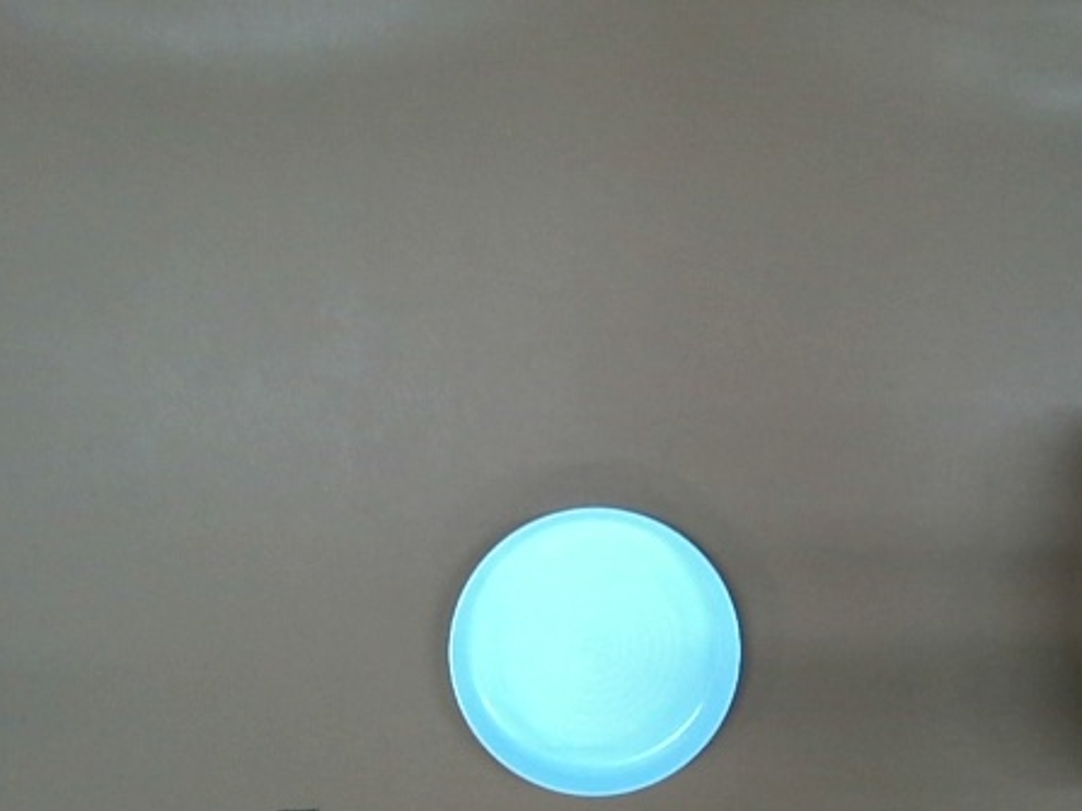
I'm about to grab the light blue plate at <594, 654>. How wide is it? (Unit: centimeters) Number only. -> 18.4
